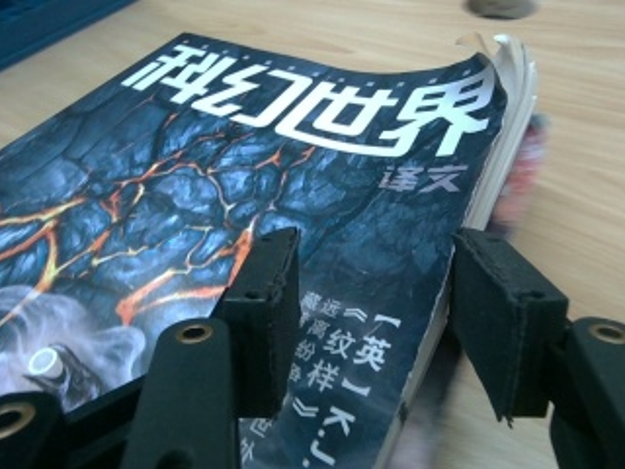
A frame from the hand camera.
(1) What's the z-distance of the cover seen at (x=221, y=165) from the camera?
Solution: 15.8cm.
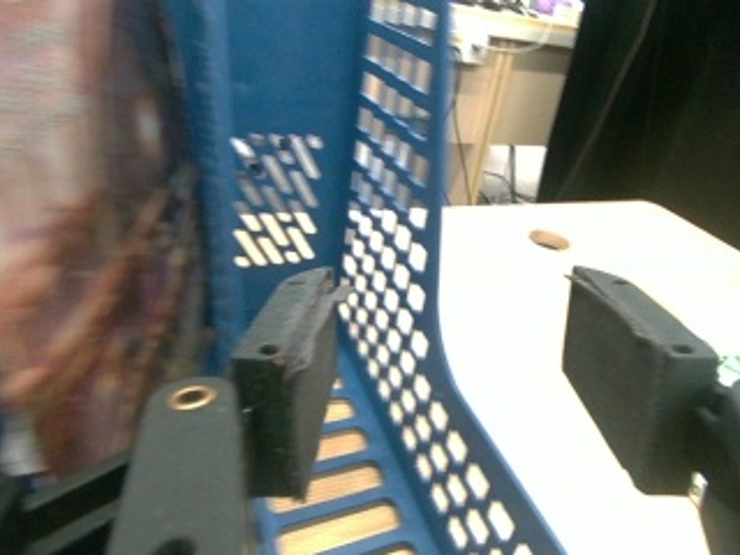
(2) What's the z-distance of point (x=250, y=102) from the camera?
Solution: 27.1cm.
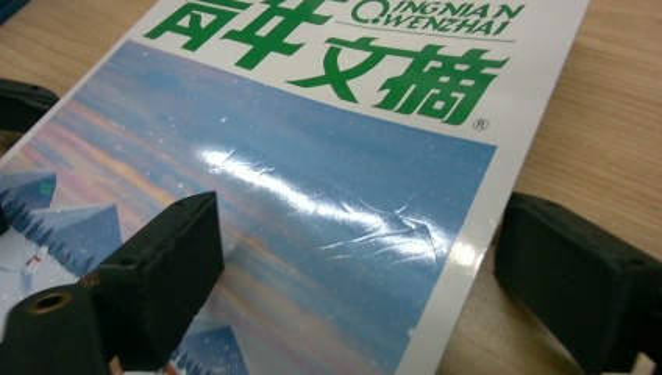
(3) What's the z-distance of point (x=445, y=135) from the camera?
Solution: 9.7cm.
